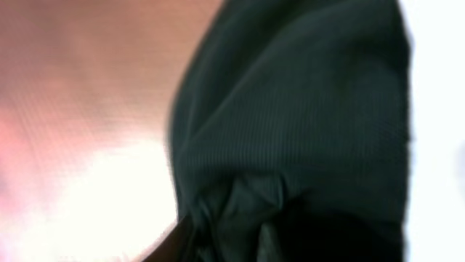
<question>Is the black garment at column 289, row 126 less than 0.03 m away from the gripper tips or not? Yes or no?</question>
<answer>no</answer>
